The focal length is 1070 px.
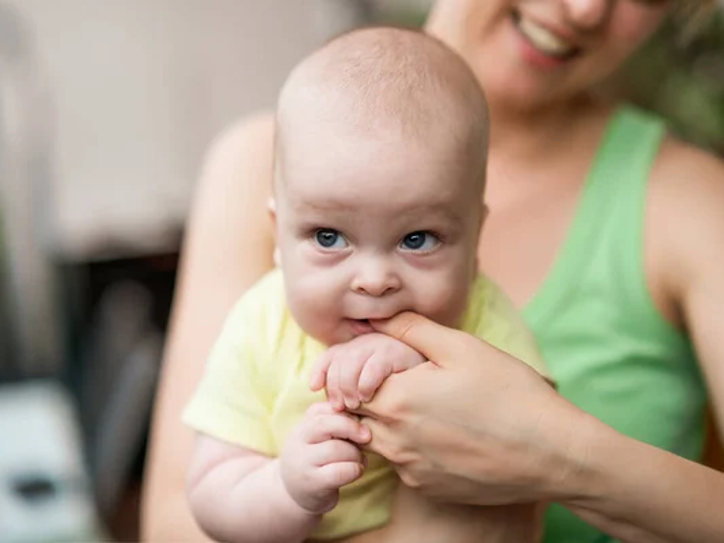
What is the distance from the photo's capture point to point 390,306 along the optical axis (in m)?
0.76

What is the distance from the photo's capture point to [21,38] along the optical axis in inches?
139

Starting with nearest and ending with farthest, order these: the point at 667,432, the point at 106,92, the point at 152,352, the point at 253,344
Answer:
the point at 253,344, the point at 667,432, the point at 152,352, the point at 106,92

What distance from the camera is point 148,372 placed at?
2.03 metres

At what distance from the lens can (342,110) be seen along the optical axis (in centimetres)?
73

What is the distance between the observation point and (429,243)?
29.6 inches

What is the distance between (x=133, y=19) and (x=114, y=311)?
1445mm

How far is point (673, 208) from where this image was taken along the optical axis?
1.06 m

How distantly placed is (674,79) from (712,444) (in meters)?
1.64

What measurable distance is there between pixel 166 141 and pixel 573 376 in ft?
10.2

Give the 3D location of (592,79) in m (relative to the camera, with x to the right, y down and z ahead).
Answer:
(0.25, -0.20, 1.14)

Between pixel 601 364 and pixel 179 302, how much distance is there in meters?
0.46

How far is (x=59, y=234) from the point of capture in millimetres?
3635

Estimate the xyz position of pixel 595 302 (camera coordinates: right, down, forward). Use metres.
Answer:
(0.23, 0.03, 1.07)

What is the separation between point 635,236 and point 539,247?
0.09 m

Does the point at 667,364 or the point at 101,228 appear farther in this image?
the point at 101,228

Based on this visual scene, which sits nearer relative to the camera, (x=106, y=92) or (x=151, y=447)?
(x=151, y=447)

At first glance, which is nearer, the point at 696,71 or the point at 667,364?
the point at 667,364

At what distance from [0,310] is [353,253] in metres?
2.47

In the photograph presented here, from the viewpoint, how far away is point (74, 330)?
125 inches

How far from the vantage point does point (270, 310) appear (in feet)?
2.77

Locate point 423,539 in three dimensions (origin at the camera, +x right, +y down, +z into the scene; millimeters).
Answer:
(47, 207, 827)

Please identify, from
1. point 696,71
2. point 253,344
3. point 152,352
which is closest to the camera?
point 253,344
